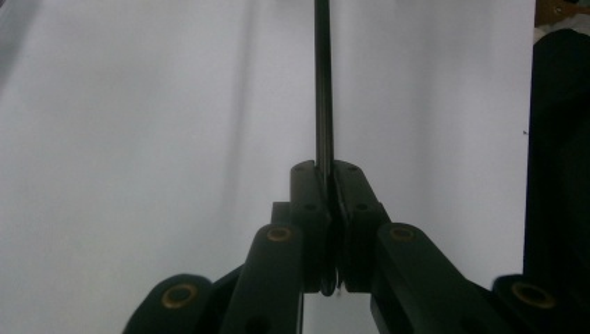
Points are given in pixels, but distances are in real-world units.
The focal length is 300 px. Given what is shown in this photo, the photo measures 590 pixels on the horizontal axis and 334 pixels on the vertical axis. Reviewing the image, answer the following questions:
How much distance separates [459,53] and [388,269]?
162 millimetres

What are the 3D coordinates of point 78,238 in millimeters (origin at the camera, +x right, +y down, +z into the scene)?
(-99, 33, 137)

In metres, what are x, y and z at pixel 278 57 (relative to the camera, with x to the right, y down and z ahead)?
(-0.009, -0.060, 0.166)

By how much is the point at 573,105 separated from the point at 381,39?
0.17 meters

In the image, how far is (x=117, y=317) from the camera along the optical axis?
0.431 ft

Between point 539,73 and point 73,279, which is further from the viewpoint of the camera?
point 539,73

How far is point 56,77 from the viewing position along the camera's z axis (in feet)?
0.50

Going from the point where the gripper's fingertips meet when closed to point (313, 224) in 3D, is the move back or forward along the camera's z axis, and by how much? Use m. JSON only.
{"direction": "back", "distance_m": 0.034}

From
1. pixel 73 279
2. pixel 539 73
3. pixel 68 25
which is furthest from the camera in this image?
pixel 539 73

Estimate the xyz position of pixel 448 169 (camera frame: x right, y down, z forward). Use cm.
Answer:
(8.2, 0.1, 16.1)

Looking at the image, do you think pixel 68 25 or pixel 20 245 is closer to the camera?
pixel 20 245

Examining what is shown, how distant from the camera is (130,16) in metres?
0.16

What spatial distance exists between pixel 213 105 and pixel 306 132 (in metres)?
0.05

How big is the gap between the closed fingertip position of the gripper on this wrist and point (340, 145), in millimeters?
50

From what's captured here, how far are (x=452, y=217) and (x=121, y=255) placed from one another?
0.16 meters

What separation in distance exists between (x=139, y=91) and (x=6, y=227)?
8.5cm

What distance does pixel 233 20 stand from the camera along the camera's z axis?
168 millimetres

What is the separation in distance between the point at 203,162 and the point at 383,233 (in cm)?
10.4

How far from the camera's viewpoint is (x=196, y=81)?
159 mm

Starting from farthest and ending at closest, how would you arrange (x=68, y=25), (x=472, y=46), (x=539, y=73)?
(x=539, y=73) → (x=472, y=46) → (x=68, y=25)

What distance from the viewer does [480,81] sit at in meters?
0.17

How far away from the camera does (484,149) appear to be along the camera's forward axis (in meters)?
0.17

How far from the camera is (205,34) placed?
0.17 metres

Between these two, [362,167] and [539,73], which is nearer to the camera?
[362,167]

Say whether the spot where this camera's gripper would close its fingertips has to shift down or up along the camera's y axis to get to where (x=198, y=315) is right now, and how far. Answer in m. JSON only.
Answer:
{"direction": "down", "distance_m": 0.019}

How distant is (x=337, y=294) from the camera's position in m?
0.14

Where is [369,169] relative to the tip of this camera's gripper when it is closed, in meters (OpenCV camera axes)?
(0.029, -0.007, 0.043)
